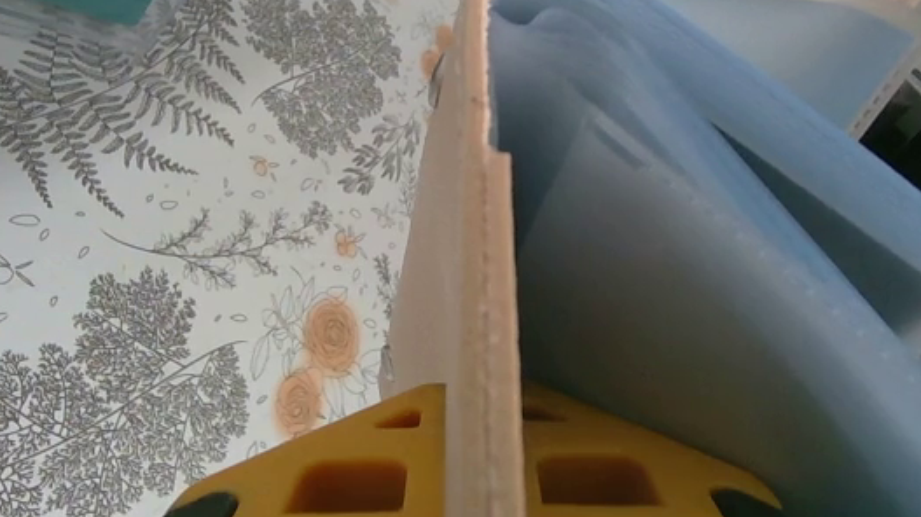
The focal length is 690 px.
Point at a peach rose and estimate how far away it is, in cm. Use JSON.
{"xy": [332, 334], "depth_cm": 35.4}
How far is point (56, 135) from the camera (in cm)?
26.4
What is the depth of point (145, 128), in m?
0.299
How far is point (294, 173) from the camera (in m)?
0.366
